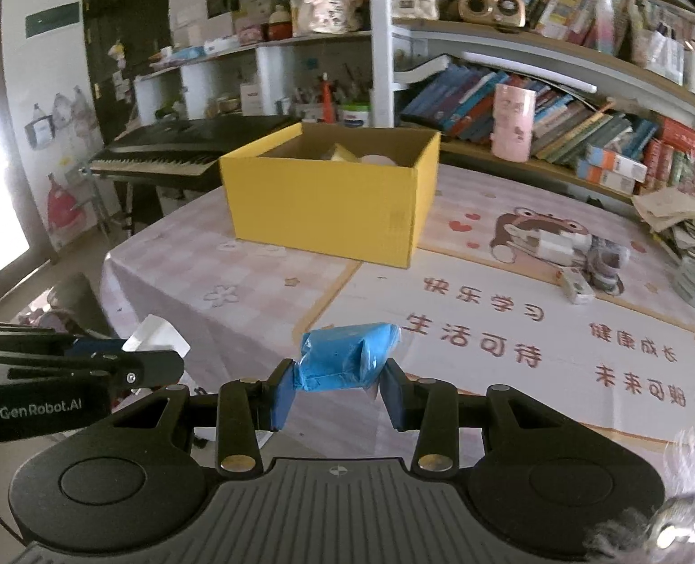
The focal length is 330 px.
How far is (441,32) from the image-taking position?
61.2 centimetres

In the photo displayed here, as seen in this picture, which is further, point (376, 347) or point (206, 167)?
point (206, 167)

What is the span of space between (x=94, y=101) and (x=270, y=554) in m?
2.811

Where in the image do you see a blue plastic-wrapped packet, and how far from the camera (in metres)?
[346, 358], 0.128 metres

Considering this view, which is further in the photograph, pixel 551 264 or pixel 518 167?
pixel 518 167

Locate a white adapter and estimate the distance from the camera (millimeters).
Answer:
[557,246], 368 millimeters

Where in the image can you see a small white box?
(578, 289)

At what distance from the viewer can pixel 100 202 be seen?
0.970m

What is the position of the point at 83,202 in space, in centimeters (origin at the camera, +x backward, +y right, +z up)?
(-189.5, -197.7, 61.2)

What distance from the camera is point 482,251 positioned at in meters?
0.402

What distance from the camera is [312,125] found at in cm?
51.6

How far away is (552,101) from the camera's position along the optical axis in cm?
54.9

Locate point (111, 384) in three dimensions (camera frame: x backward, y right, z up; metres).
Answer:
(-0.099, -0.089, -0.038)

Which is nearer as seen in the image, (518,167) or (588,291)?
(588,291)

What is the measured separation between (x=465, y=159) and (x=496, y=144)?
0.111 metres

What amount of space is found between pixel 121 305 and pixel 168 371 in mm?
436

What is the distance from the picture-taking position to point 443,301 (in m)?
0.328

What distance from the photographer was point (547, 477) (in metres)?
0.046

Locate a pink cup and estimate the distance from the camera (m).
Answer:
(512, 123), 0.565 m

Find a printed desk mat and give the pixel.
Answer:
[528, 329]

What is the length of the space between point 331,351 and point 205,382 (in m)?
0.392

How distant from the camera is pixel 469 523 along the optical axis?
0.040m
